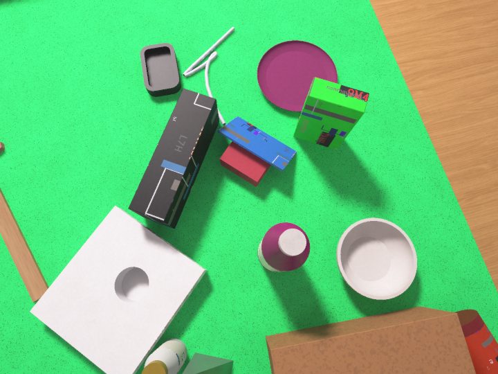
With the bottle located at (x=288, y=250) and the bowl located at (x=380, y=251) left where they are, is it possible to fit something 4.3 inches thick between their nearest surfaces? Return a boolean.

False

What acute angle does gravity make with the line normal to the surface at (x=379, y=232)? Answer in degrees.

43°

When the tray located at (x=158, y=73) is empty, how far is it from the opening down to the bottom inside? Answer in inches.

0.5 inches

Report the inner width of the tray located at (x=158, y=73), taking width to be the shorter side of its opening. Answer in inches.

2.0 inches

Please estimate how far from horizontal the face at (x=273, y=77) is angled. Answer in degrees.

0°

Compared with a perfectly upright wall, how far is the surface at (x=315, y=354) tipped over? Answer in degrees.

90°

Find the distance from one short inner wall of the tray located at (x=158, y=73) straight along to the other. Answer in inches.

3.3 inches

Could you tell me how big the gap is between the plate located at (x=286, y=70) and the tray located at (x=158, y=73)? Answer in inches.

5.8 inches

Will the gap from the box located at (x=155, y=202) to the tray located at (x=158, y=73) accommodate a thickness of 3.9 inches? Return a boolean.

False

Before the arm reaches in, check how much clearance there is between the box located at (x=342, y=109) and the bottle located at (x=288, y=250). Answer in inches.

7.2 inches

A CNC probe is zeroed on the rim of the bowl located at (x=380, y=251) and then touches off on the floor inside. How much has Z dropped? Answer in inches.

1.4 inches

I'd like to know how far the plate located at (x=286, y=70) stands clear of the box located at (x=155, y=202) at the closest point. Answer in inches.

3.8 inches

